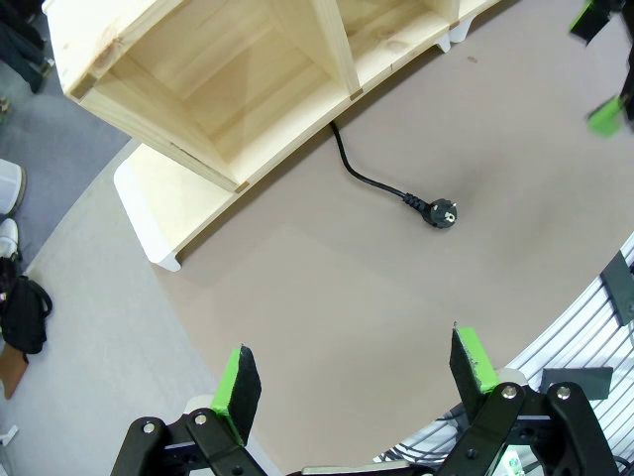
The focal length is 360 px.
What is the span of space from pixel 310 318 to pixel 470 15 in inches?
19.45

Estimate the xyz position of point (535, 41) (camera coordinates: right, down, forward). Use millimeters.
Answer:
(357, -330, 443)

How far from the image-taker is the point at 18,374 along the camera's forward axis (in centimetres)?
163.9

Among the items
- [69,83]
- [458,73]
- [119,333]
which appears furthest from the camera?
[119,333]

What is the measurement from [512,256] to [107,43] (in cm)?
48.5

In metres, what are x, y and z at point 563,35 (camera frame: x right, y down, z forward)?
(0.418, -0.353, 0.430)

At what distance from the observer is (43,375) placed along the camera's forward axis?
1616mm

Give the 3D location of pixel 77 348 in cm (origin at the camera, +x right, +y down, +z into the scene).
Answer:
(-126.6, 55.6, 155.0)

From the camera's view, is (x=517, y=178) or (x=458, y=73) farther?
(x=458, y=73)

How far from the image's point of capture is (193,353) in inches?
54.75

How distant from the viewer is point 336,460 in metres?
0.44

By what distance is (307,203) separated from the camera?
49.8cm

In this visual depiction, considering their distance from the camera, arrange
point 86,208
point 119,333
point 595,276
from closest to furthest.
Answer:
point 595,276
point 119,333
point 86,208

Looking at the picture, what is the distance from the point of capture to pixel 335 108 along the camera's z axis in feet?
1.43

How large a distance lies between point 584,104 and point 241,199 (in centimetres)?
55.6

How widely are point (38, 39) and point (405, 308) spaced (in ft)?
10.08

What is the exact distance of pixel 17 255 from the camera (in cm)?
173.7

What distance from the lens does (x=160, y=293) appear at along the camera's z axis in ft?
4.79

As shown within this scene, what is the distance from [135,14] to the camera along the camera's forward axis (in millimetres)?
186

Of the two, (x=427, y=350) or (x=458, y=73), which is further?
(x=458, y=73)

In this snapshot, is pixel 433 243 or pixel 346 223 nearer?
pixel 433 243

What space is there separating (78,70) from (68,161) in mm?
2043

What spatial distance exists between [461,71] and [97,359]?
1.88 metres
